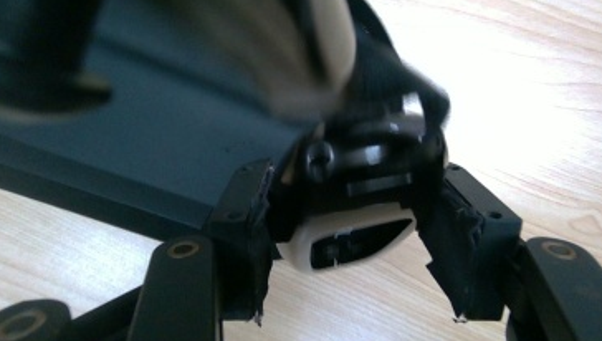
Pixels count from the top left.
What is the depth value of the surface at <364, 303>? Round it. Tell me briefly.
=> Depth: 21 cm.
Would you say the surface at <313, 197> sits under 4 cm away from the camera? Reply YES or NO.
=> NO
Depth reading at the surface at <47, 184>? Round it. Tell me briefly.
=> Roughly 22 cm.
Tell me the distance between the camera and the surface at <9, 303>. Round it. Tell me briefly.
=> It's about 23 cm away.
